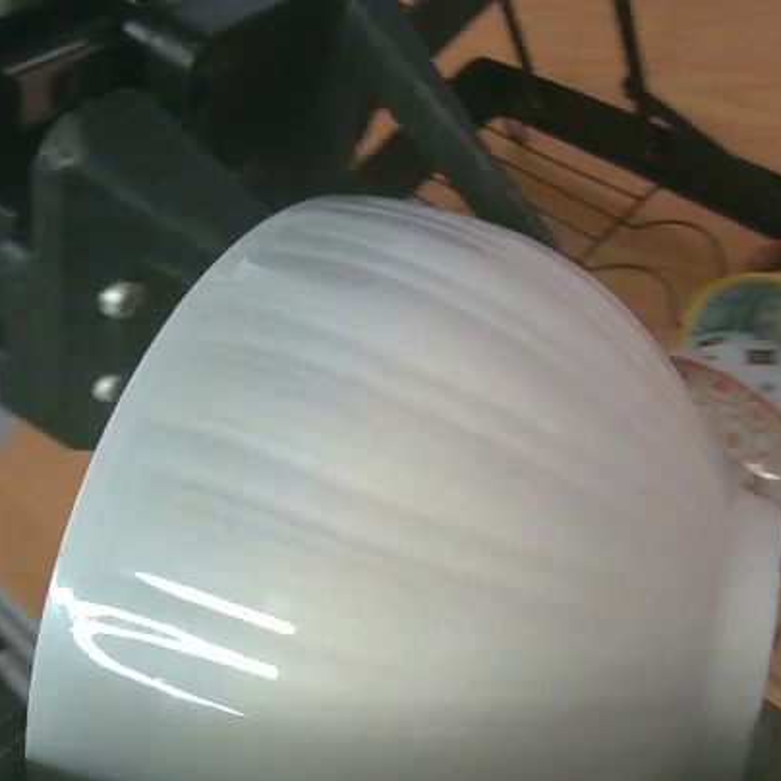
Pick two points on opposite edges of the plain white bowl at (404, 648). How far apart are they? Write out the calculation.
Actual span ~ 7.9 cm
Edges: (58, 563), (778, 563)
Apparent span = 778 - 58 = 720 px
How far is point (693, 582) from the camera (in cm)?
8.5
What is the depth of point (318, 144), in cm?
18.1
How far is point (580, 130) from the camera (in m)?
0.470
